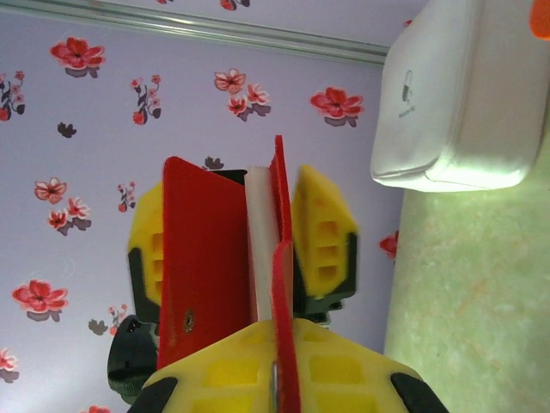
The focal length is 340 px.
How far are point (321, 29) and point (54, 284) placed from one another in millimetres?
785

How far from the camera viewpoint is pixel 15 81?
2.354ft

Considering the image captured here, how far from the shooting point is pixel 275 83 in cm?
74.1

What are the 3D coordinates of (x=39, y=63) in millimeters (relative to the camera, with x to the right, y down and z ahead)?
(-517, -313, 720)

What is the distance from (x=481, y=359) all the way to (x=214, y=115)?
0.637 meters

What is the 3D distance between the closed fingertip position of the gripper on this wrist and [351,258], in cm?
8.0

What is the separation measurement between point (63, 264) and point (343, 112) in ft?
2.278

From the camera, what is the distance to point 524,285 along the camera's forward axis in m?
0.321

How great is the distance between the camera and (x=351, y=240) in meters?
0.162

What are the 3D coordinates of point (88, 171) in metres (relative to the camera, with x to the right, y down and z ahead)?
(-0.409, -0.077, 0.721)

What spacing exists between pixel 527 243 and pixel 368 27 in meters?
0.522

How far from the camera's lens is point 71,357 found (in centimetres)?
71.2

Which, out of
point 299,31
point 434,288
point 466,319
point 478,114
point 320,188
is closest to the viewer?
point 320,188

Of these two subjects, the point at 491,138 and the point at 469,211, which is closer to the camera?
the point at 491,138

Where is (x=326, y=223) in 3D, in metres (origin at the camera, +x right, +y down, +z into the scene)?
(0.024, 0.008, 0.162)

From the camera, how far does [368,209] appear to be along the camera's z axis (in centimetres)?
73.2

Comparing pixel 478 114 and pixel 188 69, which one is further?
pixel 188 69

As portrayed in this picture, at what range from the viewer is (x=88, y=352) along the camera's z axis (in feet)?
2.339

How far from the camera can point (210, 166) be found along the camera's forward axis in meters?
0.732

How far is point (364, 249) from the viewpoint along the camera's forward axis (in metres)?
0.729

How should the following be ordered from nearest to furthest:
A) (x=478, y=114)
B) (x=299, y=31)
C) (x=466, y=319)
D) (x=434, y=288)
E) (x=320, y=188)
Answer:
(x=320, y=188)
(x=478, y=114)
(x=466, y=319)
(x=434, y=288)
(x=299, y=31)

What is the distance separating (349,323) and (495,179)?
0.474 meters

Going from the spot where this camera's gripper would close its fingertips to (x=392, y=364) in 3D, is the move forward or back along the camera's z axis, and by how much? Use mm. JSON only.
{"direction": "back", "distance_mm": 26}

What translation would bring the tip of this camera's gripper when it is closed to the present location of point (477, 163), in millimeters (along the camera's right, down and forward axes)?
(199, -81, 240)

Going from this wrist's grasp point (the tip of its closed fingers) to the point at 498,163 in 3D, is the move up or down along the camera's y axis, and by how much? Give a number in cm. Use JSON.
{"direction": "up", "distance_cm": 8.0}

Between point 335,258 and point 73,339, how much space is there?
766mm

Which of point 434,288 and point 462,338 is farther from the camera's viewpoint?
point 434,288
